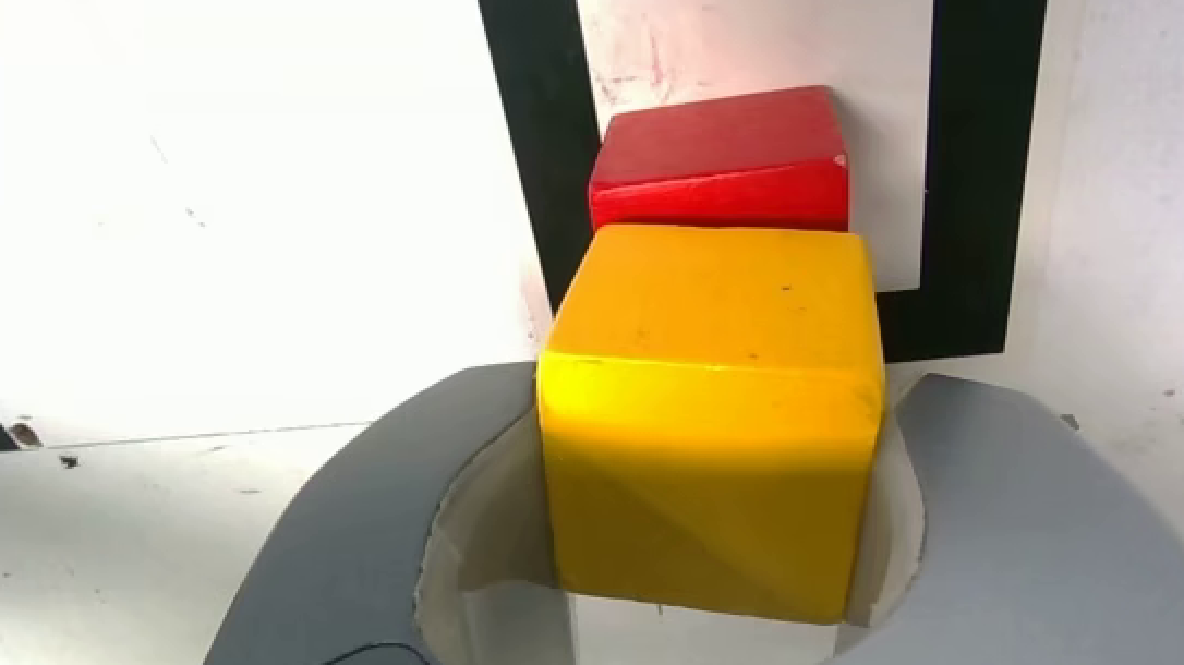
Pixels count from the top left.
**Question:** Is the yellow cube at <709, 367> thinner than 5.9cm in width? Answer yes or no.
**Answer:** Yes.

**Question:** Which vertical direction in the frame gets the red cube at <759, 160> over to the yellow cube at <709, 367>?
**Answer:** Down.

